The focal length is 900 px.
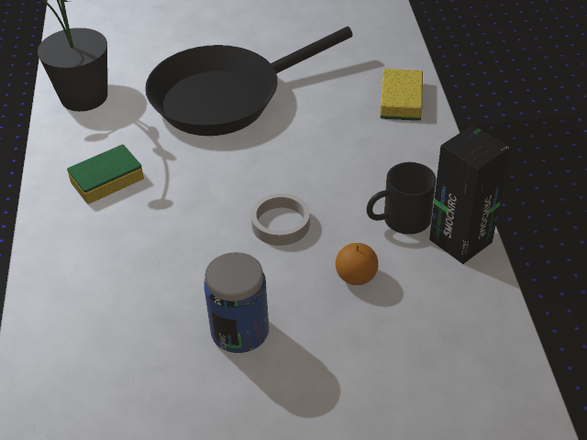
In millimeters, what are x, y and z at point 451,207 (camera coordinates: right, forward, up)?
(232, 1316, 18)

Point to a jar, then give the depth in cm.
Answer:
[237,302], 117.9 cm

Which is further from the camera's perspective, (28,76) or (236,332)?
(28,76)

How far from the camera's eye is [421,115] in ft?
5.310

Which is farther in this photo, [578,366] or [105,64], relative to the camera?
[578,366]

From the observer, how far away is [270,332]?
4.208ft

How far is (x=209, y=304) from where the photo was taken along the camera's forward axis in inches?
47.39

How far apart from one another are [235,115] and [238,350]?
529mm

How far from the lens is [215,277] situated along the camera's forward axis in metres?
1.188

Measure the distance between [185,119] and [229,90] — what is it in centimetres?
11.3

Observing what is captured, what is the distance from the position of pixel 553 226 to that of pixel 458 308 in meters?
1.077

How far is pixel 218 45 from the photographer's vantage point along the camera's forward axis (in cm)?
171.1

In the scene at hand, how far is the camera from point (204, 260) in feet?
4.536

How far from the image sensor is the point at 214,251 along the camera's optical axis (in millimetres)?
1396

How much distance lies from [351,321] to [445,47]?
1.758m

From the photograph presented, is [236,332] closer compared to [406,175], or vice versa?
[236,332]

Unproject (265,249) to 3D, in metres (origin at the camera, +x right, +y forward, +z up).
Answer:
(-0.043, 1.396, -0.046)

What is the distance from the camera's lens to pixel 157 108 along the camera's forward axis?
1.593 m
